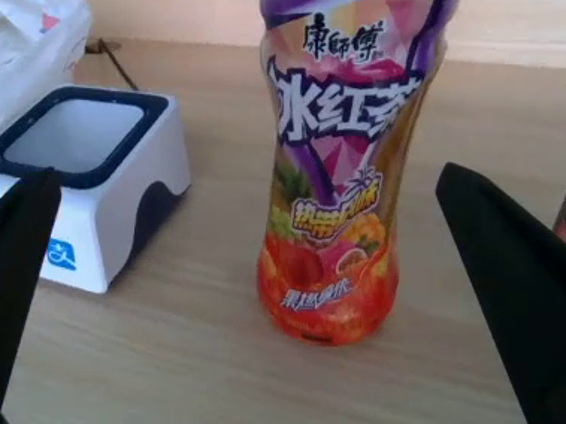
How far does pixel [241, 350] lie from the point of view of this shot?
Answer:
around 23.5 cm
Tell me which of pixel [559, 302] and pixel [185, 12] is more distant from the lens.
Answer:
pixel [185, 12]
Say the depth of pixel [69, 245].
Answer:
around 22.8 cm
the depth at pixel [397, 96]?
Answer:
around 14.7 cm
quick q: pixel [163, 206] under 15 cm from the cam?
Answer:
no
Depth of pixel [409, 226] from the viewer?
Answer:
around 30.9 cm
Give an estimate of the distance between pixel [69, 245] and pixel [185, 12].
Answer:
around 42.6 cm
